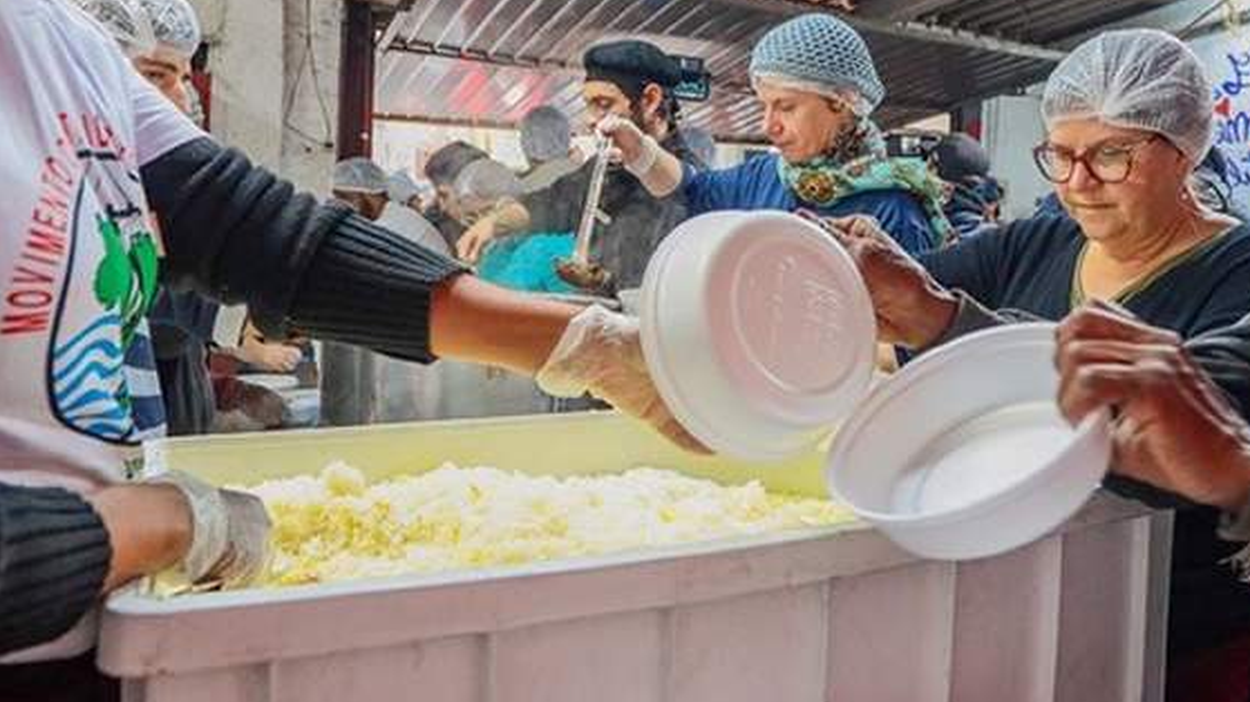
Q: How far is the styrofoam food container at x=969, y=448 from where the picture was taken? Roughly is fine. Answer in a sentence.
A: Along the camera's viewing axis, the styrofoam food container at x=969, y=448 is 87 cm out.
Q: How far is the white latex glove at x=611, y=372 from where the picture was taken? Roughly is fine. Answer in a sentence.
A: Along the camera's viewing axis, the white latex glove at x=611, y=372 is 100 cm out.
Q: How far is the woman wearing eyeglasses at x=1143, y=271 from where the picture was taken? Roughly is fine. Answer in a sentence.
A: Along the camera's viewing axis, the woman wearing eyeglasses at x=1143, y=271 is 129 cm out.
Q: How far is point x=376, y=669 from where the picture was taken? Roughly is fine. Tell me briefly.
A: Along the camera's viewing axis, point x=376, y=669 is 63 cm out.
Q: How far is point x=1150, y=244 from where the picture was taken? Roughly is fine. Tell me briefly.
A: Along the camera's viewing axis, point x=1150, y=244 is 132 cm out.
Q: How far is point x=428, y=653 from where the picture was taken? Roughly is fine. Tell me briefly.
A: Along the camera's viewing axis, point x=428, y=653 is 65 cm out.
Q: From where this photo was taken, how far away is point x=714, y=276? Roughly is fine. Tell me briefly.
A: Point x=714, y=276 lies at roughly 83 cm from the camera.
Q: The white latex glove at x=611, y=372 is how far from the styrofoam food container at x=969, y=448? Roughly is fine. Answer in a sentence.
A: Going straight from the styrofoam food container at x=969, y=448 to the white latex glove at x=611, y=372 covers 32 cm.
